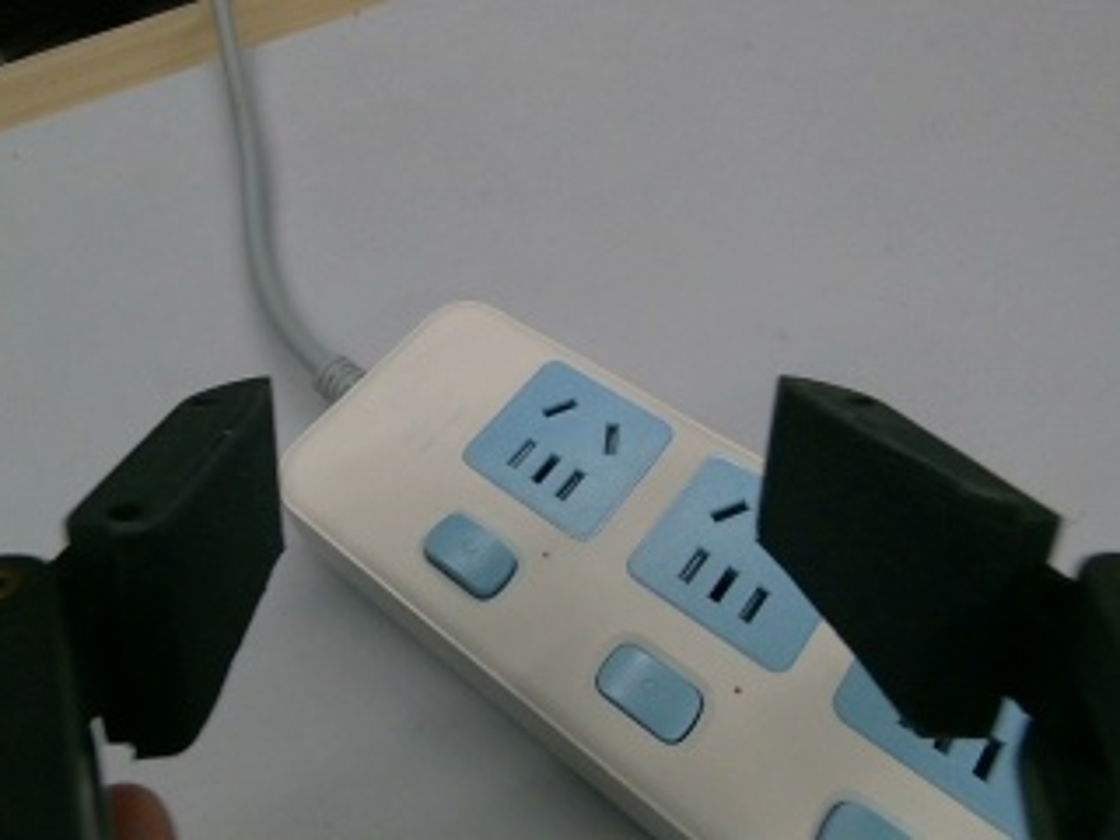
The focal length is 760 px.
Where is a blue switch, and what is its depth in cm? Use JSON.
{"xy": [638, 684], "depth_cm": 13.5}
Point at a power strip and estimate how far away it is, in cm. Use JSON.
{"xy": [526, 505], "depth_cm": 15.7}
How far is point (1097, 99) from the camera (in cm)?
25.6
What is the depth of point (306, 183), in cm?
26.9
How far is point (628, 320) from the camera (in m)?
0.220
